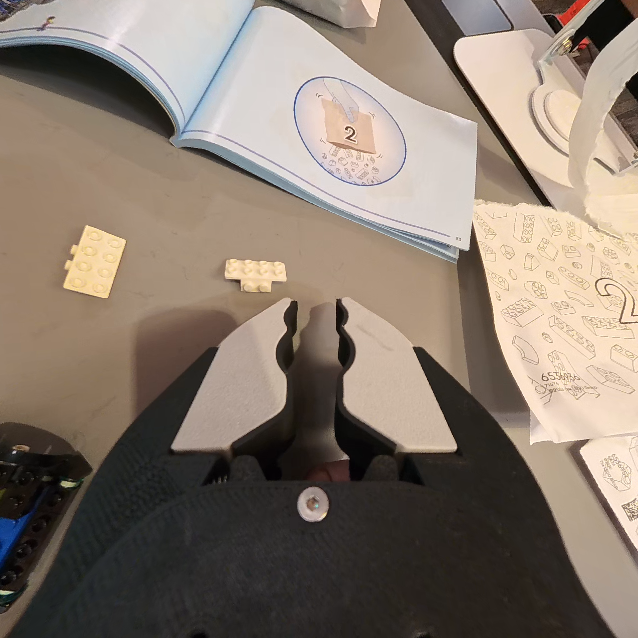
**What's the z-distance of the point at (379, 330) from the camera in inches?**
4.1

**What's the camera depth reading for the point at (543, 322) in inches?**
6.6

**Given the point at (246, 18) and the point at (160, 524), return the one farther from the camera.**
point at (246, 18)

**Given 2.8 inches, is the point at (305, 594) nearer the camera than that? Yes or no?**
Yes

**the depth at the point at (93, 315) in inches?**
5.0

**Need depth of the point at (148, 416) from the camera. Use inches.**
2.8

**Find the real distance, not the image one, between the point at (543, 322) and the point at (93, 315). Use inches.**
9.9

